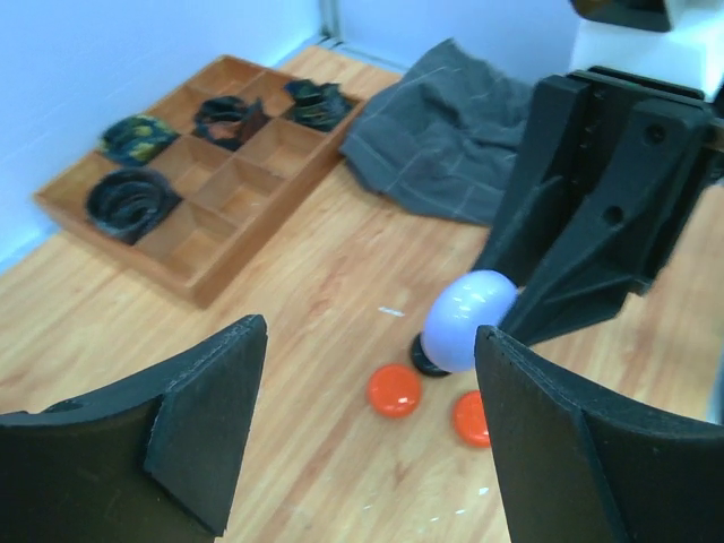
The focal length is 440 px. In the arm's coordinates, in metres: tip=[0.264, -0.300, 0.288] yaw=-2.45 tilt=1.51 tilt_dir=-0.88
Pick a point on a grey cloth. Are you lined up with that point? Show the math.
Grey cloth: at (433, 141)
Going straight down, the gripper lands at: (391, 492)
Error right in the image ≈ 0.057 m
Error up in the image ≈ 0.370 m
Image right, in the arm's axes = (cos(yaw), sin(yaw)) = (cos(-2.45), sin(-2.45)) = (-0.770, -0.638)
Image up, in the arm's axes = (-sin(yaw), cos(yaw)) = (0.638, -0.770)
Move = error right × image right + error up × image up = 0.057 × (-0.770, -0.638) + 0.370 × (0.638, -0.770) = (0.192, -0.321) m
Goal = tip + move = (0.264, -0.300) + (0.192, -0.321) = (0.456, -0.621) m
Length of the move = √(0.192² + (-0.321)²) = 0.374 m
Lined up (within 0.02 m)? 0.374 ≥ 0.02, so no
